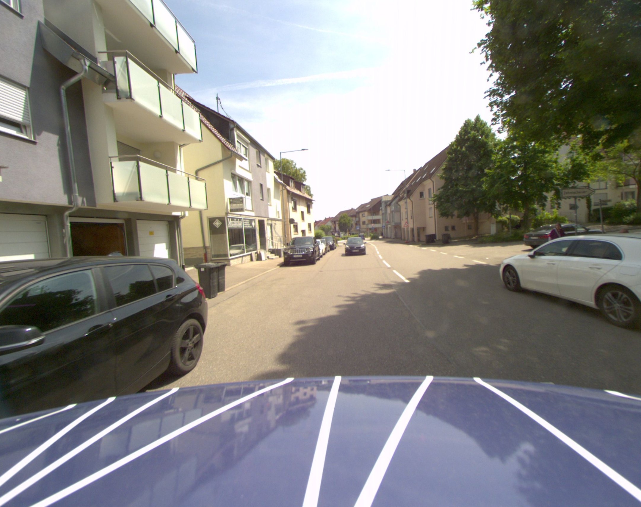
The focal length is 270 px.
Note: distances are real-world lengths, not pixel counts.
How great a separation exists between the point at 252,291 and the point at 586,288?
836 cm

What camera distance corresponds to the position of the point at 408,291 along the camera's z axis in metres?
7.78

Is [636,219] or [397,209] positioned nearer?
[636,219]

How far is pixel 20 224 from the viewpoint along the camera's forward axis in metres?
6.69

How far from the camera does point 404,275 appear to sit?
10.8m

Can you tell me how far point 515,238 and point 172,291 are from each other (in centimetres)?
2867

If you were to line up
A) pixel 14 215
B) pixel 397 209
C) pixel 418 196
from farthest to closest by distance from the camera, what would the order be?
pixel 397 209 → pixel 418 196 → pixel 14 215

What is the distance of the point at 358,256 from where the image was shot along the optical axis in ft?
72.0

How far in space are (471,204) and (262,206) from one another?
934 inches

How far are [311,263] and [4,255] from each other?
44.2 ft

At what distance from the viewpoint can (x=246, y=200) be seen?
18.0 m

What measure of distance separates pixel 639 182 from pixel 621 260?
3263 centimetres

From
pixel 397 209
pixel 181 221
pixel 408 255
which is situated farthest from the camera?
pixel 397 209

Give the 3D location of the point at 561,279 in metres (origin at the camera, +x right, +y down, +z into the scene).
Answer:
(4.60, 0.50, 4.88)

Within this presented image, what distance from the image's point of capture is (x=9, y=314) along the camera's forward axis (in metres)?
1.89

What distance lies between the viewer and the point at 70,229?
7.98 meters

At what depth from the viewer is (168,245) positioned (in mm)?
12163

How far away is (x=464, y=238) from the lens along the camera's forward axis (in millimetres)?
31448

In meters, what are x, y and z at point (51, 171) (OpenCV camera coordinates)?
(-6.32, -1.96, 6.79)

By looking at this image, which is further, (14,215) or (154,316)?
(14,215)

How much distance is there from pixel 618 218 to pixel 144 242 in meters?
39.0

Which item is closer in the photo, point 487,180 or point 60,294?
point 60,294

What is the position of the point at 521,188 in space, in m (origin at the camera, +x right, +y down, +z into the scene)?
(17.93, -5.73, 22.60)
